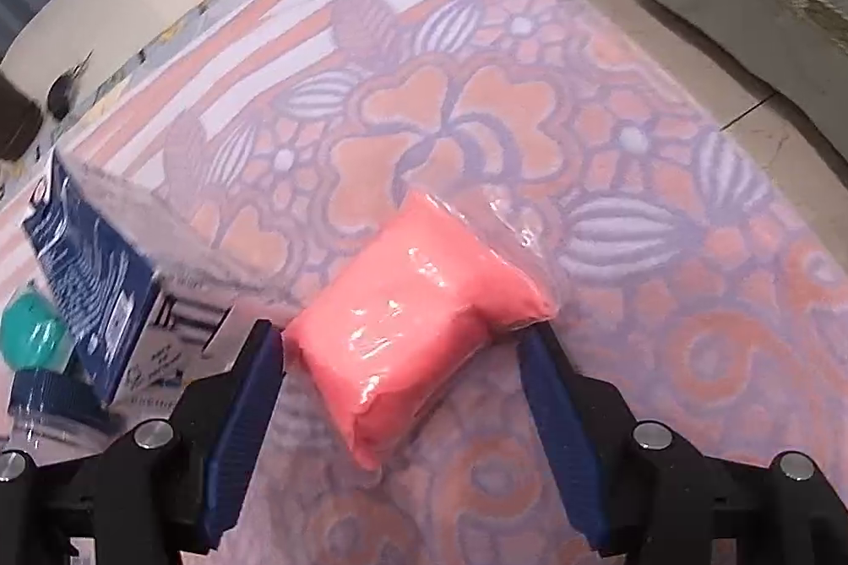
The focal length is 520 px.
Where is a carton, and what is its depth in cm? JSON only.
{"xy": [95, 286], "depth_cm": 11.9}
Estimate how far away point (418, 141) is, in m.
0.172
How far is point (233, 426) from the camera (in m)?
0.077
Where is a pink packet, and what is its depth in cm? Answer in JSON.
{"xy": [416, 328], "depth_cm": 10.6}
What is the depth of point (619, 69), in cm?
15.2
